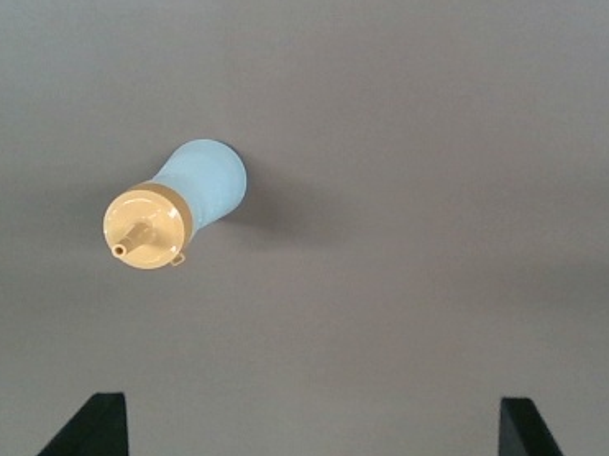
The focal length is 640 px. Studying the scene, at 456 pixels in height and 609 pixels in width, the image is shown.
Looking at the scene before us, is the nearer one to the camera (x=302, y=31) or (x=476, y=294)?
(x=302, y=31)

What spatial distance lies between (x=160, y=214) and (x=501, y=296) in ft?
1.048

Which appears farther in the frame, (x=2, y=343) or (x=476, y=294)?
(x=2, y=343)

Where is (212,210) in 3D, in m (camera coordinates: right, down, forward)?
(-0.067, -0.013, 0.478)

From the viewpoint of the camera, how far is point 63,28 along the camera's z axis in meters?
0.544

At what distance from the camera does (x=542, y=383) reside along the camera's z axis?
58.8 centimetres

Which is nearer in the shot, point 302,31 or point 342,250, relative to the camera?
point 302,31

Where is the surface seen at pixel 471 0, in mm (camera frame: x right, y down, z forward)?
(137, -186, 498)

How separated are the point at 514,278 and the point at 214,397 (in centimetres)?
30.5

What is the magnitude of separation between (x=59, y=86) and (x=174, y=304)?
0.717 ft

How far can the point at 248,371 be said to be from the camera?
61.7 cm

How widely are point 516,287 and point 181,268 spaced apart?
0.998 ft

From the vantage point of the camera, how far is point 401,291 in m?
0.577

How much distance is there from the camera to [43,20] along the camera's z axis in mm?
543

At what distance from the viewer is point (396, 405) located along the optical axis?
0.611 m

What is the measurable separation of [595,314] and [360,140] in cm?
26.6

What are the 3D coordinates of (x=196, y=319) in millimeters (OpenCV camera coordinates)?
(-99, 84, 608)

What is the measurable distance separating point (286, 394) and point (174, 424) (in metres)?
0.115

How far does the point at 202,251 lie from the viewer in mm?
587

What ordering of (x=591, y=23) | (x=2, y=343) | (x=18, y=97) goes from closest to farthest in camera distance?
(x=591, y=23) < (x=18, y=97) < (x=2, y=343)

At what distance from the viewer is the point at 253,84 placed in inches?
21.18

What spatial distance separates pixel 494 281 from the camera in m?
0.565

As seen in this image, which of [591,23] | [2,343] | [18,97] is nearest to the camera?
[591,23]
